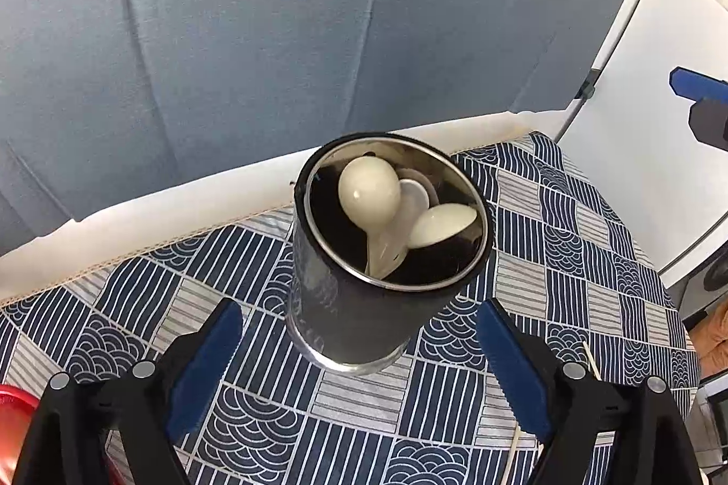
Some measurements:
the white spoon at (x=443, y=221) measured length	41 mm
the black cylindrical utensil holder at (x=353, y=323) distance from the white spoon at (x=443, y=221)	75 mm
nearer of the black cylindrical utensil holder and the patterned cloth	the black cylindrical utensil holder
